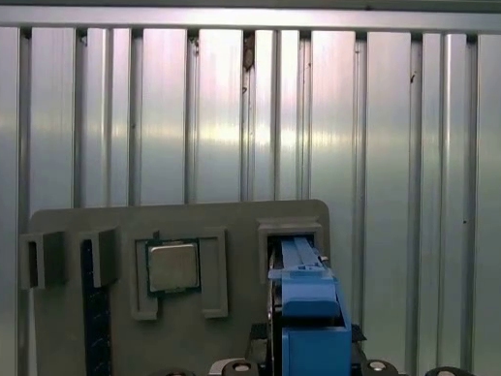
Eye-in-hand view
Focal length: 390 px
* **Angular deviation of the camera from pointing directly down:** 4 degrees
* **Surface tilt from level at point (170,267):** 14 degrees
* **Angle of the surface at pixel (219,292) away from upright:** 82 degrees
